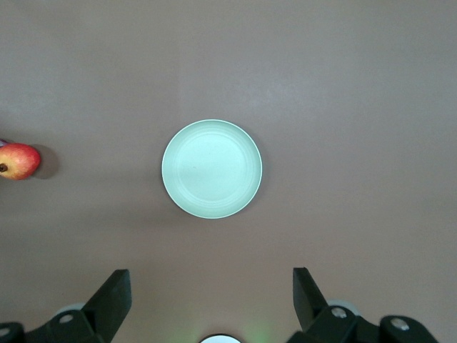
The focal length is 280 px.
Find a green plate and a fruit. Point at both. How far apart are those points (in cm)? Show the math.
Green plate: pixel (211, 163), depth ≈ 63.7 cm
Fruit: pixel (19, 158), depth ≈ 57.4 cm
Difference in the image plane ≈ 39.9 cm
Depth difference = 63.7 - 57.4 = 6.3 cm
Straight-line distance = √(difference in the image plane² + depth difference²) = √(39.9² + 6.3²) = 40.4 cm
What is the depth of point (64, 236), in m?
0.662
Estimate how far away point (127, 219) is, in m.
0.659
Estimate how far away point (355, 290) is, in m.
0.706
